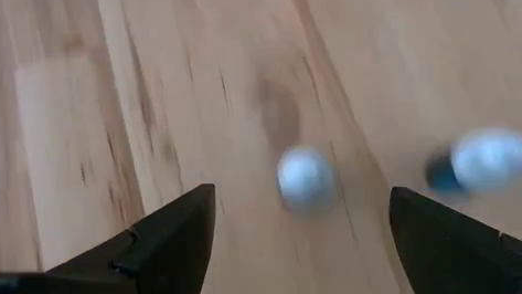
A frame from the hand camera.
**In the end effector's frame, what is the left/right and up/down move toward the dark-bodied bottle at 479,161?
[1] 5.1 centimeters left and 1.3 centimeters up
[2] 5.1 centimeters right and 1.3 centimeters up**
2

